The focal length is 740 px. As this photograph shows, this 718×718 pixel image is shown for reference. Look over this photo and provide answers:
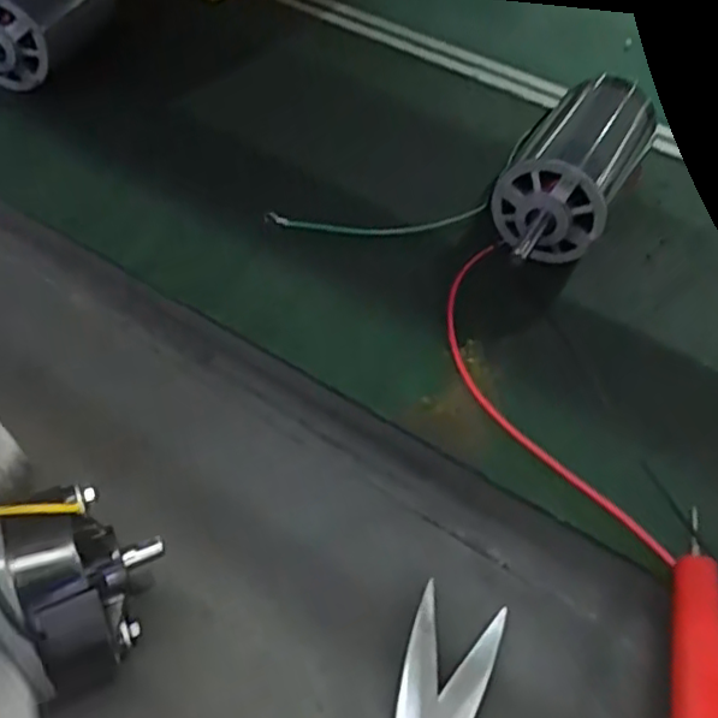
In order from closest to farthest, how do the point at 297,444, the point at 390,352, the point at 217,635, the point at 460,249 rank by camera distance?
the point at 217,635 < the point at 297,444 < the point at 390,352 < the point at 460,249

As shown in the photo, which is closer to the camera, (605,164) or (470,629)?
(470,629)

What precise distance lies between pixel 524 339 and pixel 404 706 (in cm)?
26.1

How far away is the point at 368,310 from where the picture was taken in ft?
1.613

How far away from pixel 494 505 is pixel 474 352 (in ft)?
0.391

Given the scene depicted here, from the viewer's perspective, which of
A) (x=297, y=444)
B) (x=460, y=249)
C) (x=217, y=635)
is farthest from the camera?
(x=460, y=249)

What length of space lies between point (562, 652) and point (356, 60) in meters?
0.585

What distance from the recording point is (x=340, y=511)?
38.6 centimetres

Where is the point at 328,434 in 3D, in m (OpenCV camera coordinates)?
(-0.017, 0.043, 0.416)

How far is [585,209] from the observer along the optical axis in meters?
0.504

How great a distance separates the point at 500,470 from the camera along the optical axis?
41.1cm

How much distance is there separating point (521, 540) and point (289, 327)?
0.198 meters

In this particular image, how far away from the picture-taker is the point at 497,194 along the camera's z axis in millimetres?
536

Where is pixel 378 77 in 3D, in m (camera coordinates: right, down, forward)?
(0.020, -0.289, 0.760)

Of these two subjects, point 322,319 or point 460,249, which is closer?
point 322,319

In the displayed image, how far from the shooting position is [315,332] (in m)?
0.476

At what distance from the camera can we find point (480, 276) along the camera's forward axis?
1.732 feet

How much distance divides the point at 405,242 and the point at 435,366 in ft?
0.393

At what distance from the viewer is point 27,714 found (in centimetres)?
21.2

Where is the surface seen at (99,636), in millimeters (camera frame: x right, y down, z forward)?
(-101, 108, 287)

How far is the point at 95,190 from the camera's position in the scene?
80.9cm

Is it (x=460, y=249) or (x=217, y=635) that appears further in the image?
(x=460, y=249)

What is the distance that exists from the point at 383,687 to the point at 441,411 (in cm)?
16.4
